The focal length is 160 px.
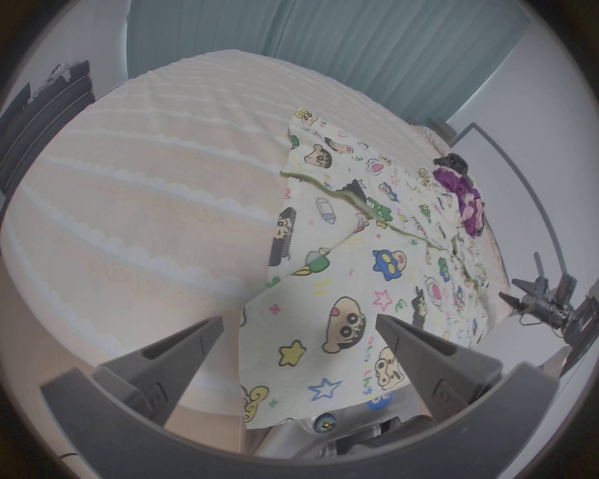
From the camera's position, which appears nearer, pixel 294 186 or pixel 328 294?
pixel 328 294

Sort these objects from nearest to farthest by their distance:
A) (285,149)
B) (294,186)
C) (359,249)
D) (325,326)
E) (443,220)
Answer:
(325,326), (359,249), (294,186), (285,149), (443,220)

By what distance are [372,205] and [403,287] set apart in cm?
12.3

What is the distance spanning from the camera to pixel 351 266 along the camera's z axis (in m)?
0.152

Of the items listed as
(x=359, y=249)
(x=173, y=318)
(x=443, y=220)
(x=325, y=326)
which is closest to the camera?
(x=173, y=318)

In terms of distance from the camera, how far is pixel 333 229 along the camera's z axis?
0.594ft

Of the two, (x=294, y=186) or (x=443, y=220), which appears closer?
(x=294, y=186)

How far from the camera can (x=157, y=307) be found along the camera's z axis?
93 millimetres

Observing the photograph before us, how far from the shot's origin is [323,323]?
0.410 feet

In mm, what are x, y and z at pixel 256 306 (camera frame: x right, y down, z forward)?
(-31, 50, 113)

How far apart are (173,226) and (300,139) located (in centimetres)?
21.5

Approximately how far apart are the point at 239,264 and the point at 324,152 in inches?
7.76

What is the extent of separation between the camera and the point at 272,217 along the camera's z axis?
0.538 feet

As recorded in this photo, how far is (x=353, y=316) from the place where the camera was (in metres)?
0.137

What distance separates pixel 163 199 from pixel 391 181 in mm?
369

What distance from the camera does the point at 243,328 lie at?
0.103 meters

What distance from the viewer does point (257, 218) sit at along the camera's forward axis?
0.158m

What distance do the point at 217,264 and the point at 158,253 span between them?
0.054 metres

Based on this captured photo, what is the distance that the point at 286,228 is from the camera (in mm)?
161

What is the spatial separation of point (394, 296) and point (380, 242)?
6.8cm

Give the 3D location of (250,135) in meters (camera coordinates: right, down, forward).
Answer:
(-0.073, -0.157, 0.213)

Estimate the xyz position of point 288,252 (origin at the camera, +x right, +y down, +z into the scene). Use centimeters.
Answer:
(-1.0, 1.3, 15.0)

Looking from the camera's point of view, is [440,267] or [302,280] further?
[440,267]
